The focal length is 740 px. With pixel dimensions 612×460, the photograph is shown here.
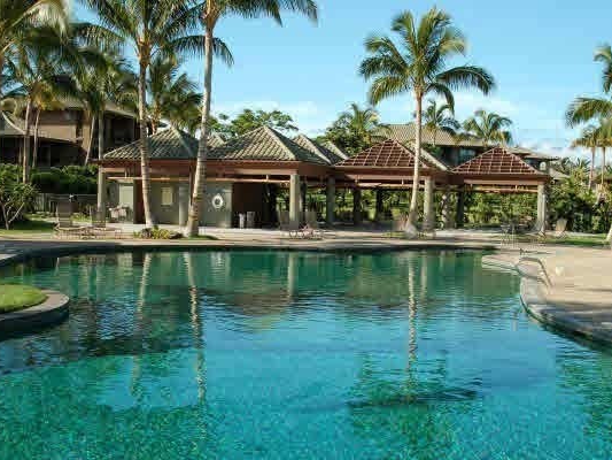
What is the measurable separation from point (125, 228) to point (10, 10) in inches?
442

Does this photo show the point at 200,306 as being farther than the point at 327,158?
No

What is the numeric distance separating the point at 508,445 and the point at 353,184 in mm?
27733

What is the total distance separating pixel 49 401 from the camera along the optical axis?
24.3 ft

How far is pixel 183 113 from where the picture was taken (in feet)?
133

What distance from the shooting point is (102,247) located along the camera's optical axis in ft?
68.3

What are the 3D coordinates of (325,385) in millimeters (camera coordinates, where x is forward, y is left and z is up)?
(8194, -216, -1719)

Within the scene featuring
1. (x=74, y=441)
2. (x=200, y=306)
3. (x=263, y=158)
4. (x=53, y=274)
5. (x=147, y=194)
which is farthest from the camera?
(x=263, y=158)

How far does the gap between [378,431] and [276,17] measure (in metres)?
19.9

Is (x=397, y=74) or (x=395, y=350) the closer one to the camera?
(x=395, y=350)

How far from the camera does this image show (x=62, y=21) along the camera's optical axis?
20.1m

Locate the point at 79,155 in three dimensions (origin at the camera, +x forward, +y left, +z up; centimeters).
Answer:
(5164, 1570, 514)

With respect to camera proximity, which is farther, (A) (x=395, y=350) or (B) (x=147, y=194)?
(B) (x=147, y=194)

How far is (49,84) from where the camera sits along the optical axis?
1195 inches

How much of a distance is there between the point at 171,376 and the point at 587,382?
4.73 m

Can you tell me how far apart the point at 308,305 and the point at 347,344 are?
3090 mm

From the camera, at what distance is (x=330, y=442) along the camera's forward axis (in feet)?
21.4

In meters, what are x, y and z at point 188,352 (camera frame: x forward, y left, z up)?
(9.47, 1.49, -1.56)

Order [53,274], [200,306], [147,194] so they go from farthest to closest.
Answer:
1. [147,194]
2. [53,274]
3. [200,306]

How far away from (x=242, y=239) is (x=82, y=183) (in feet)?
62.6

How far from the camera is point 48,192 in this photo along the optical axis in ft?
131

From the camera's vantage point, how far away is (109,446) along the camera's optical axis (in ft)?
20.7

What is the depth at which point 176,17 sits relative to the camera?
24.6 meters
